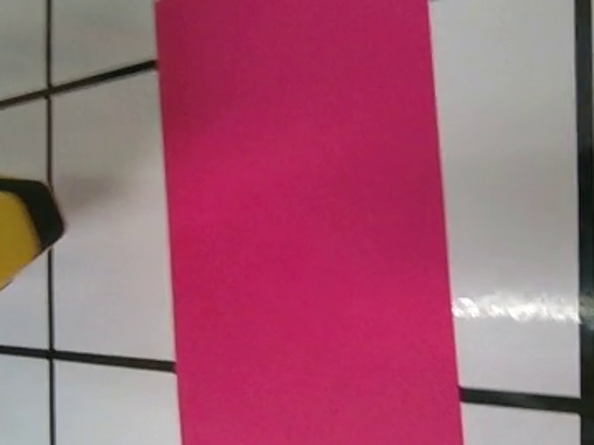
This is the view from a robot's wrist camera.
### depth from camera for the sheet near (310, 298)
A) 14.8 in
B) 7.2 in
B)

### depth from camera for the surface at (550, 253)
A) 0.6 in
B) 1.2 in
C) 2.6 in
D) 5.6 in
D)

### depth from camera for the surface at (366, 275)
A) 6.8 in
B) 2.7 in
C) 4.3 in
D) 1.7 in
A)

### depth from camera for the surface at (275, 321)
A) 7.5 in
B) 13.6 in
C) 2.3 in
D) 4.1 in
A)

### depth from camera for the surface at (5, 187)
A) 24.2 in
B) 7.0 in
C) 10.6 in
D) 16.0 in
B)

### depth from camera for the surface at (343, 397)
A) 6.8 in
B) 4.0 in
A)

